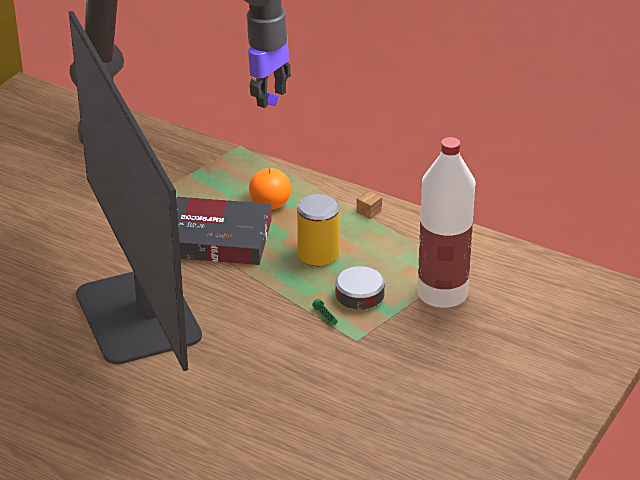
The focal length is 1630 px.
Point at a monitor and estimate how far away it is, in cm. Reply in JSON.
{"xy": [134, 223], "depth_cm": 260.0}
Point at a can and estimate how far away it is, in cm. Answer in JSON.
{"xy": [318, 229], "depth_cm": 283.0}
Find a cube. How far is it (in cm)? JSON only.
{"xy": [369, 204], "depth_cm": 297.6}
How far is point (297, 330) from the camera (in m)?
2.748
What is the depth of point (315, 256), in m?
2.866
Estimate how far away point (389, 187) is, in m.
4.525
